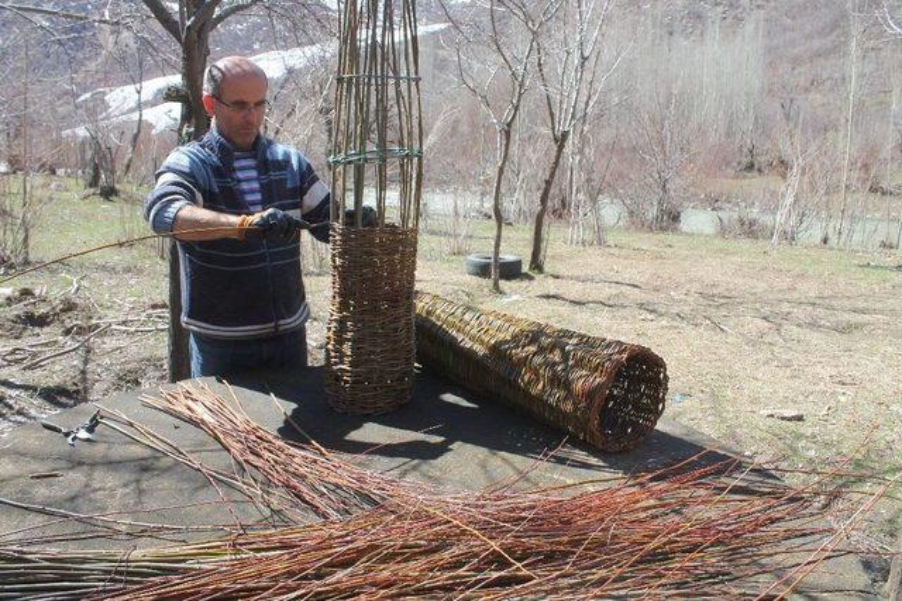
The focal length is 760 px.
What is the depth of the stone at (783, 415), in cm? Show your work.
Opposite edges: (760, 413), (805, 417)
Real size ~ 22.0 cm
Apparent size = sqrt((805 - 760)**2 + (417 - 413)**2) = 45 px
Depth = focal length * real size / apparent size = 760 * 22.0 / 45 = 371.6 cm
